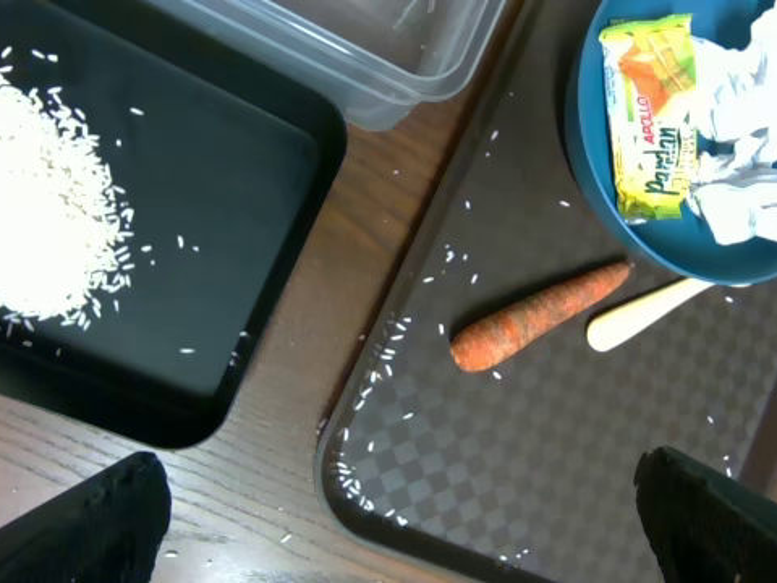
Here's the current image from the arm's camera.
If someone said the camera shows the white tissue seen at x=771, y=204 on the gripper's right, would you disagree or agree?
agree
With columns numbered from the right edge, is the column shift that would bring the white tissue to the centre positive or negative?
positive
